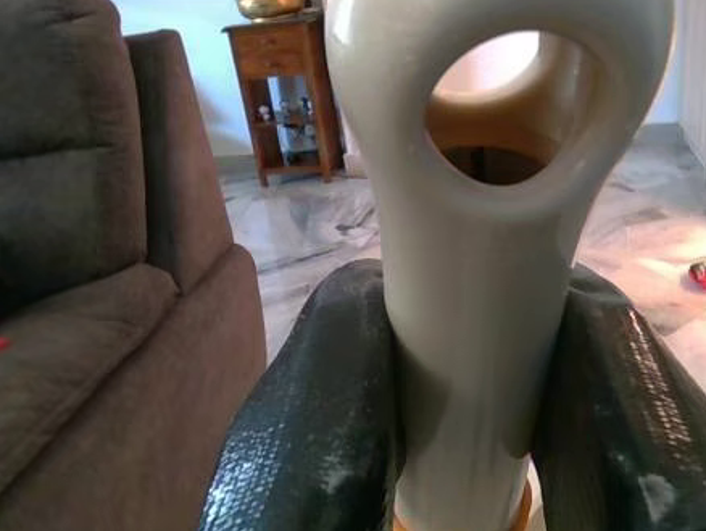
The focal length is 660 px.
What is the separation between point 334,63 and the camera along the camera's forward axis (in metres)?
0.070

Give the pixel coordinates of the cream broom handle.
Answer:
[492,181]

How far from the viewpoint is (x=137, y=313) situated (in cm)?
90.4

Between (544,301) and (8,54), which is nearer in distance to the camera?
(544,301)

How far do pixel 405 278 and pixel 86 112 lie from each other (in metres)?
0.921

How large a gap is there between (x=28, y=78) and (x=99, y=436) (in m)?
0.466

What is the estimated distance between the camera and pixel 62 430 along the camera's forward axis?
83.4cm

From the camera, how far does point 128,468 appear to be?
2.892ft

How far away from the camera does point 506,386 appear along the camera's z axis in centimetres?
7.8

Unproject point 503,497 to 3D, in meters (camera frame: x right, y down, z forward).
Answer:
(0.022, 0.033, 0.094)

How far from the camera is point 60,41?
34.56 inches

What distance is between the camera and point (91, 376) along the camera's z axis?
84.7 cm

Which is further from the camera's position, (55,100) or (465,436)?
(55,100)

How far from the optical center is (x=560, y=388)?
0.247 feet

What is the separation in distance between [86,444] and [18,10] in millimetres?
560

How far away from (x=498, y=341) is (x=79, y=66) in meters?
0.934

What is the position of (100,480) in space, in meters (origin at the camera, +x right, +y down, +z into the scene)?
(-0.311, 0.266, 0.856)
